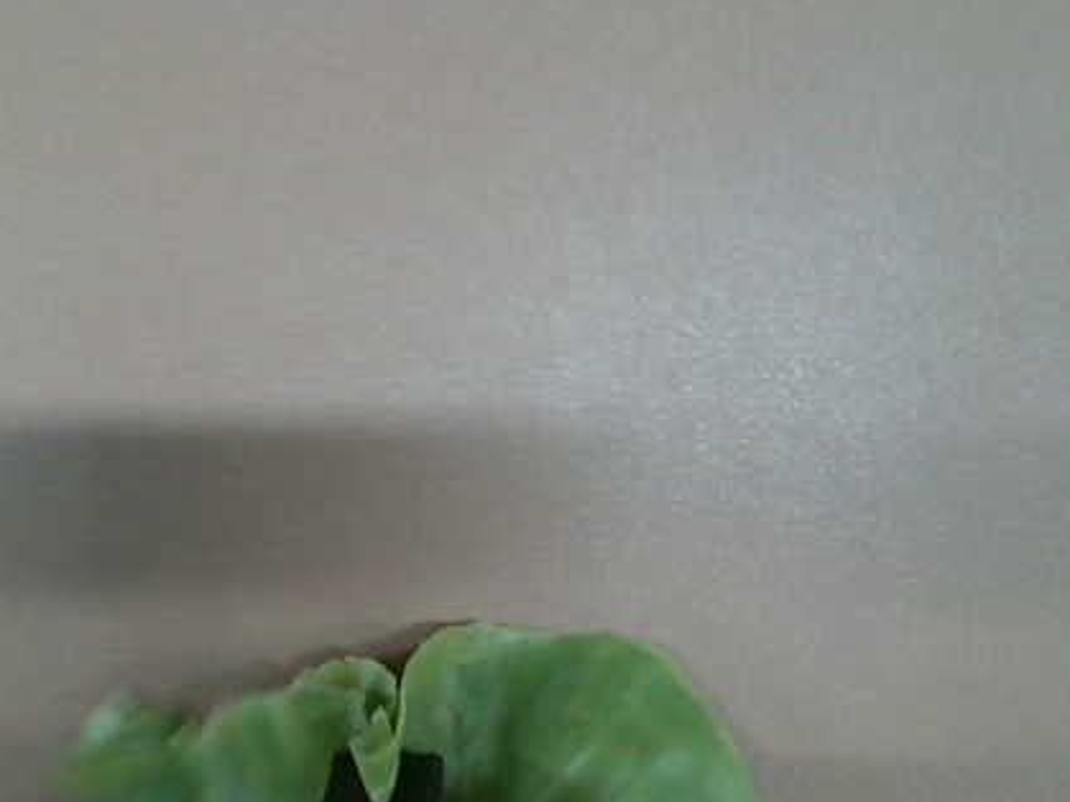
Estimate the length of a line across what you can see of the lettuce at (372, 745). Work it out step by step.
Real size: about 11.7 cm
Opposite edges: (96, 708), (754, 796)
Apparent size = sqrt((754 - 96)^2 + (796 - 708)^2) = 664 px
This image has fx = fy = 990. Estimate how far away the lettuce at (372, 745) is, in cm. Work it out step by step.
Depth = focal length * real size / apparent size = 990 * 11.7 / 664 = 17.4 cm
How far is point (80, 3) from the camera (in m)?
0.170
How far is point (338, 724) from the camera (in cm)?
16.6
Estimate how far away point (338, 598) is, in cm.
17.5
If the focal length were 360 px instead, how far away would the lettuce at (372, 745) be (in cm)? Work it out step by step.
Depth = focal length * real size / apparent size = 360 * 11.7 / 664 = 6.3 cm
